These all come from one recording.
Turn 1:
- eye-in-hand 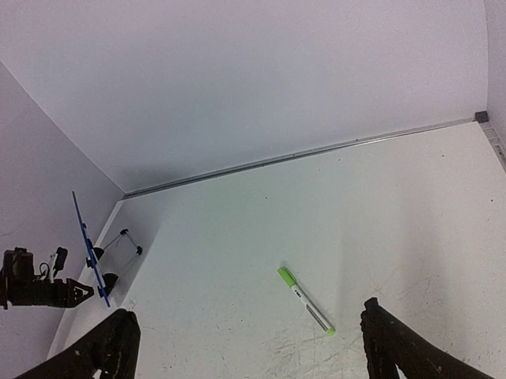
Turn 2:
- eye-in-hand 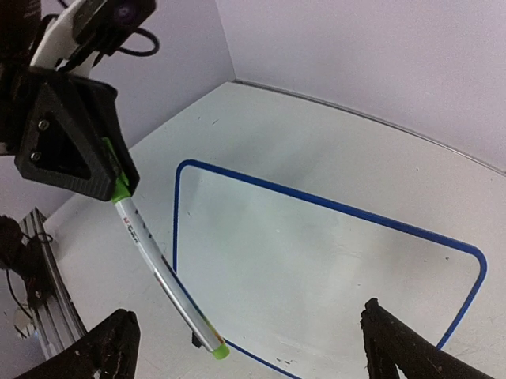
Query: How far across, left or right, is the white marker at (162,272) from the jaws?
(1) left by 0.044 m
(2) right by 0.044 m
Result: 1
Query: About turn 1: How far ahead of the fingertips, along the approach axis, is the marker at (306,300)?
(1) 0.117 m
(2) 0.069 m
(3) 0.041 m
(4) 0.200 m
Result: 4
